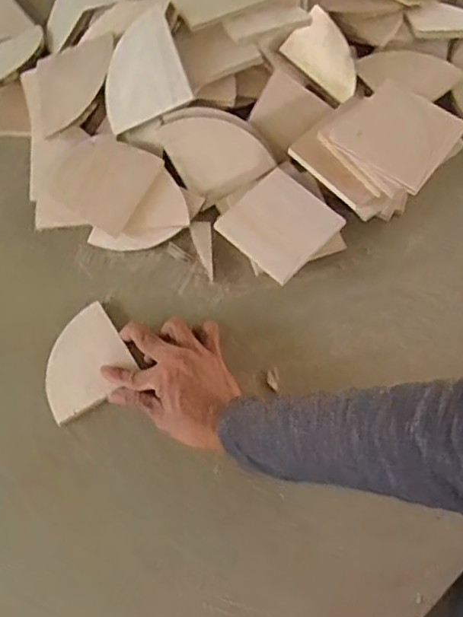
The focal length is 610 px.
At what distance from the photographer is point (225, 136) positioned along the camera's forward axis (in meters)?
0.68

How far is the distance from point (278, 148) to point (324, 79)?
0.10m

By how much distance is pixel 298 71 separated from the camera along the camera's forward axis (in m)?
0.71

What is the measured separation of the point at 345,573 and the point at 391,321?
10.43 inches

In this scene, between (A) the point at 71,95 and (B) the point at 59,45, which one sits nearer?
(A) the point at 71,95

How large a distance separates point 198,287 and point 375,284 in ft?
0.63

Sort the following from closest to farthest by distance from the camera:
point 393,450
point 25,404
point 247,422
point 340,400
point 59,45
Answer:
point 393,450, point 340,400, point 247,422, point 25,404, point 59,45

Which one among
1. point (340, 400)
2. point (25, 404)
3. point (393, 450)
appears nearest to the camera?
point (393, 450)

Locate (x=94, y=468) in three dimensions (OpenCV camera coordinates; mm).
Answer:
(-134, 157, 589)

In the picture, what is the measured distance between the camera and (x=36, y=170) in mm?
683

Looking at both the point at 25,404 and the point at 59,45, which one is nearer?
the point at 25,404

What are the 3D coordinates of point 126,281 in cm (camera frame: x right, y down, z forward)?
(-11.5, -2.9, 67.1)

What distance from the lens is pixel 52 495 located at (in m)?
0.58

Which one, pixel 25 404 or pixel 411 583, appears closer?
pixel 411 583

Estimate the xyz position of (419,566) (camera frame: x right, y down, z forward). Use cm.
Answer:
(17.3, 23.7, 54.5)

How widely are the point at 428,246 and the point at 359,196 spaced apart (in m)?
0.10

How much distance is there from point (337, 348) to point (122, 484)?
0.26m

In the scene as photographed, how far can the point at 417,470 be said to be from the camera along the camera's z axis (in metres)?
0.40

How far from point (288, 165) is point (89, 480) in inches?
15.87

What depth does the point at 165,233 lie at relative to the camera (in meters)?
0.68

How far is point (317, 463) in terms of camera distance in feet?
1.56

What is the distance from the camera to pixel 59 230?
27.41 inches

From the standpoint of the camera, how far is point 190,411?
1.817ft
